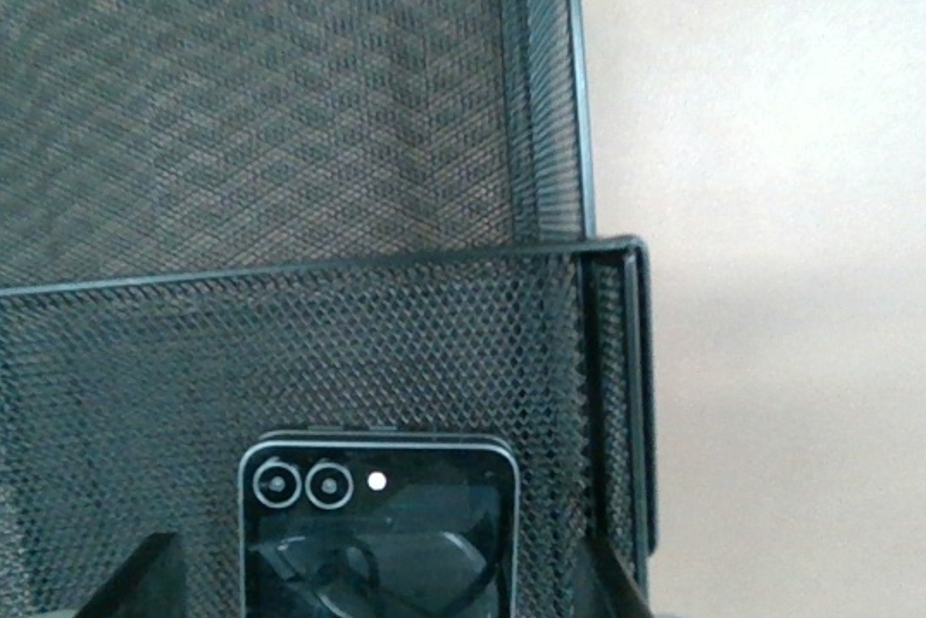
(1) Figure out the distance from the fingertips to the phone. Measure in centimetres.
Solution: 0.7
